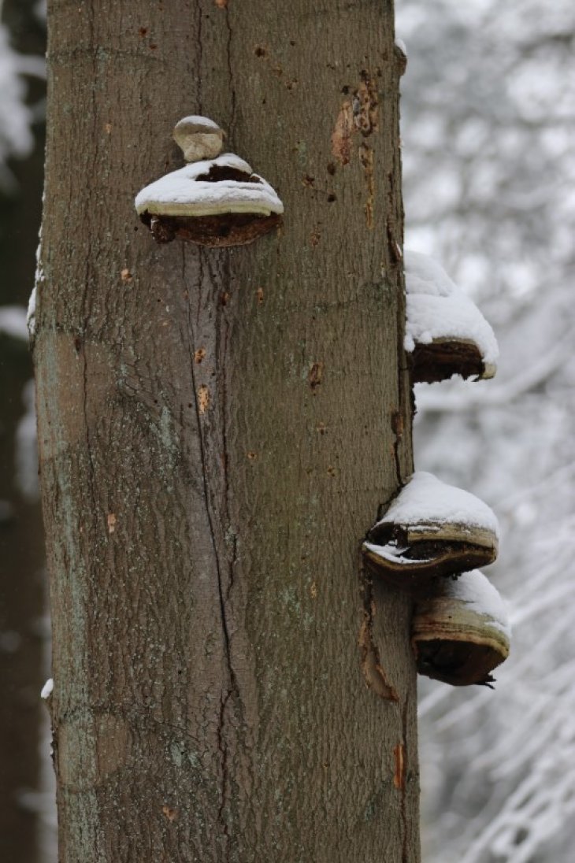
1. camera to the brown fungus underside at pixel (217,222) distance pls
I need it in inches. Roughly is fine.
61 inches
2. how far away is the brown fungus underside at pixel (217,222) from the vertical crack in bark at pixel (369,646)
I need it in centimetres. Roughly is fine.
50 centimetres
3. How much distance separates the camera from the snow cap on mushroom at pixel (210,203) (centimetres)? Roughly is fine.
152 centimetres
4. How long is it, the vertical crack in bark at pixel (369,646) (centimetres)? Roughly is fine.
15 centimetres
